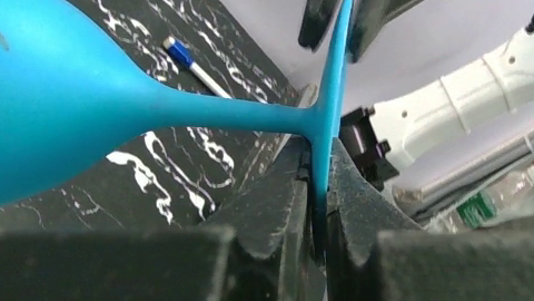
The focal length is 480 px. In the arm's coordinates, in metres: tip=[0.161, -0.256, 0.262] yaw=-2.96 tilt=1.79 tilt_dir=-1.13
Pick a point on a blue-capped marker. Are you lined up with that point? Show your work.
Blue-capped marker: pixel (174, 46)
Spot straight below the gripper: below the image
Gap right in the image ≈ 0.009 m
Gap up in the image ≈ 0.386 m
Image right, in the arm's axes = (cos(yaw), sin(yaw)) = (cos(-2.96), sin(-2.96)) = (-0.984, -0.181)
Image up, in the arm's axes = (-sin(yaw), cos(yaw)) = (0.181, -0.984)
Move = gap right × image right + gap up × image up = 0.009 × (-0.984, -0.181) + 0.386 × (0.181, -0.984) = (0.061, -0.381) m
New position = tip + move = (0.161, -0.256) + (0.061, -0.381) = (0.222, -0.637) m
Distance to move = √(0.061² + (-0.381)²) = 0.386 m
Lined up (within 0.02 m)? 0.386 ≥ 0.02, so no
